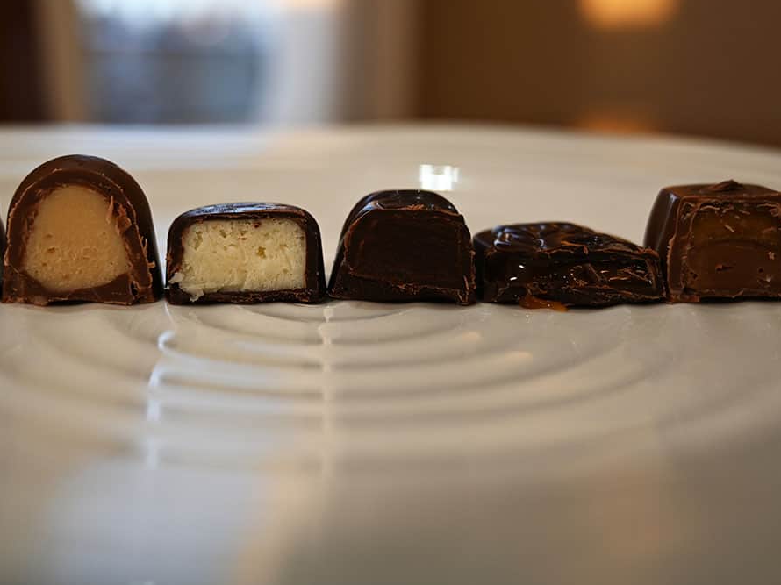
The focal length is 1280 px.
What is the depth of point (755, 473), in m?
0.166
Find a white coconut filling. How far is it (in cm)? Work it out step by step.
Pixel: (241, 257)
Opposite edges: (169, 277), (306, 251)
Size in the image = √((306 − 169)² + (277 − 251)²) = 139 px
Actual size ≈ 2.4 cm
Depth = focal length × actual size ÷ size in the image = 1280 × 2.4 ÷ 139 = 22.1 cm
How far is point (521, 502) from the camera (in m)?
0.161
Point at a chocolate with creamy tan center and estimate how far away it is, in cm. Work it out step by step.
Pixel: (80, 235)
Opposite edges: (8, 214), (155, 260)
Size in the image = √((155 − 8)² + (260 − 214)²) = 154 px
Actual size ≈ 2.6 cm
Depth = focal length × actual size ÷ size in the image = 1280 × 2.6 ÷ 154 = 21.6 cm
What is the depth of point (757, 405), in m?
0.183
